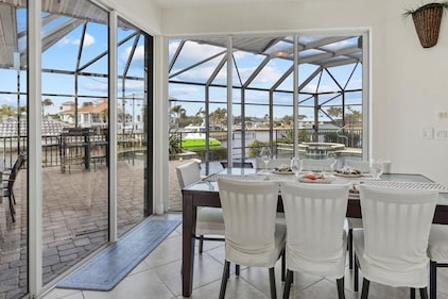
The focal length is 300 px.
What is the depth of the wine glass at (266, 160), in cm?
296.1
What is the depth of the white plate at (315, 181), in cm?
236.3
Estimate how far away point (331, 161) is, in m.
4.26
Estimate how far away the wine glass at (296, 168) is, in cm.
277.9
